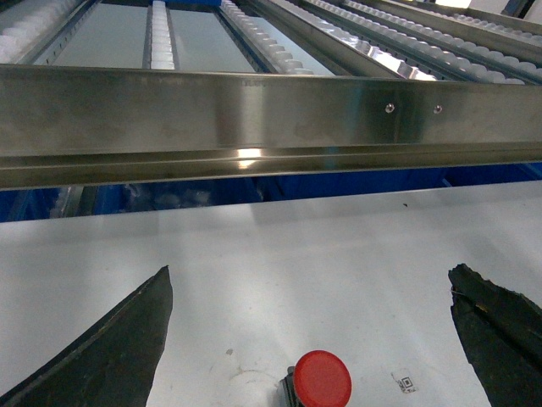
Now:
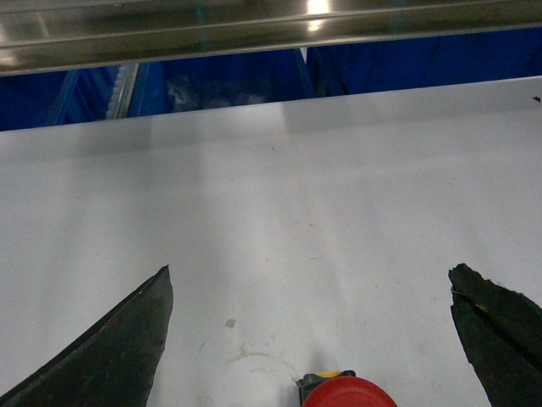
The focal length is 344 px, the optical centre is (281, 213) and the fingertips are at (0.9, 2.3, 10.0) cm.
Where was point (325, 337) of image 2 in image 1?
[293, 356]
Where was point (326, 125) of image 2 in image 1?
[281, 219]
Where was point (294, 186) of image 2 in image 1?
[264, 260]
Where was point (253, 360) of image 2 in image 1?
[247, 375]
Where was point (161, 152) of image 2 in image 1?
[166, 236]
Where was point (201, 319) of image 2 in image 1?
[209, 350]
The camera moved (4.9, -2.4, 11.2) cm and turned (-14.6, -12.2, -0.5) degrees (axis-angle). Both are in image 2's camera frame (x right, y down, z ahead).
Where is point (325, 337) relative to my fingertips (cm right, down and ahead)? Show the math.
Same point in image 1: (293, 356)
Lens distortion: small
Without the rotation = (293, 356) rotated by (14.6, 12.2, 0.5) degrees = (364, 264)
Disparity in y = 264 - 337 = -73 px
Pixels from centre = 264 - 213 = 51 px
Depth = (focal length * move down - pixels from centre * move ahead) / disparity = (344 * (-2.4) - 51 * 11.2) / (-73) = (-825.6 - 571.2) / (-73) = -1396.8 / (-73) = 19.1 cm
Right of the camera = (x - centre x) * depth / focal length = (325 - 281) * 19.1 / 344 = 2.4 cm
Down from the camera = (y - centre y) * depth / focal length = (337 - 213) * 19.1 / 344 = 6.9 cm
Offset = (right, down, depth) - fingertips = (2.4, 6.9, 19.1) - (0.9, 2.3, 10.0) = (1.5, 4.6, 9.1) cm
Would the fingertips close on that exact spot? no
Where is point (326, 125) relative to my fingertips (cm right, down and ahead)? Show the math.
Same point in image 1: (281, 219)
Lens distortion: small
Without the rotation = (281, 219) rotated by (14.6, 12.2, 0.5) degrees = (357, 129)
Disparity in x = 357 - 326 = 31 px
Pixels from centre = 357 - 281 = 76 px
Depth = (focal length * move right - pixels from centre * move ahead) / disparity = (344 * 4.9 - 76 * 11.2) / 31 = (1685.6 - 851.2) / 31 = 834.4 / 31 = 26.9 cm
Right of the camera = (x - centre x) * depth / focal length = (326 - 281) * 26.9 / 344 = 3.5 cm
Down from the camera = (y - centre y) * depth / focal length = (125 - 213) * 26.9 / 344 = -6.9 cm
Offset = (right, down, depth) - fingertips = (3.5, -6.9, 26.9) - (0.9, 2.3, 10.0) = (2.6, -9.2, 16.9) cm
Would the fingertips close on that exact spot? no
